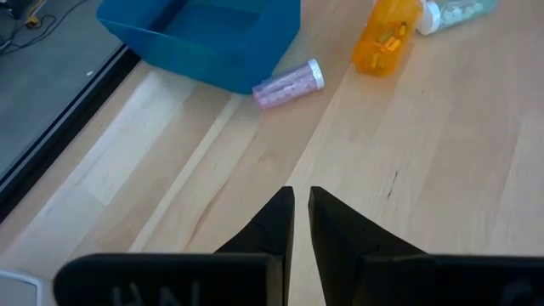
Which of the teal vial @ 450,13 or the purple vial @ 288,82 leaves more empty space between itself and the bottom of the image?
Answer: The teal vial.
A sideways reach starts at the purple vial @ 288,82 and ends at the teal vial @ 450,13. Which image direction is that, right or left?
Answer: Right.
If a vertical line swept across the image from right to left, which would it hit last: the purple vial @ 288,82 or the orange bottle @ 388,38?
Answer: The purple vial.
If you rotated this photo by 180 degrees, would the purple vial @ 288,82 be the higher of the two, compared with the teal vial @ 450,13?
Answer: Yes.
